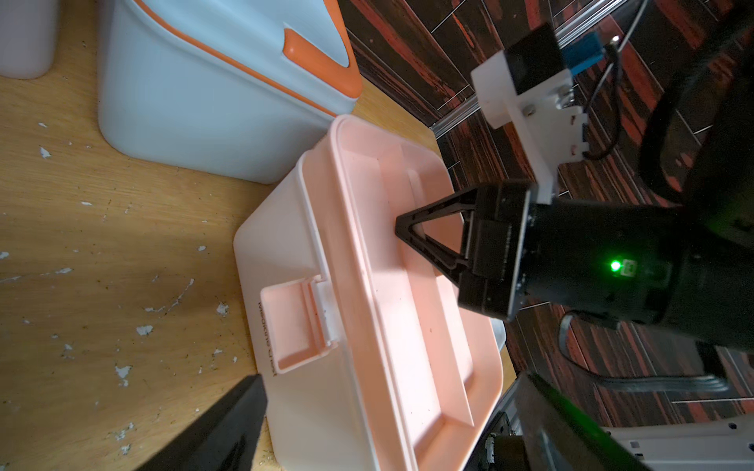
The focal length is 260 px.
Query: Project the fingertip-to-lid near (284, 36) vector onto the approach axis: how long is it (cm)? Reply in plain English.
Result: 14.5 centimetres ahead.
Query: side-to-side offset of the lid near (284, 36) from fingertips
Give it in cm. Reply in plain English.
Result: 6.6 centimetres to the left or so.
Query: How far vertically does the lid near (284, 36) sit from the gripper's forward line, in the gripper's own frame (cm)? Reply in plain English.
Result: 12.0 centimetres up in the wrist view.
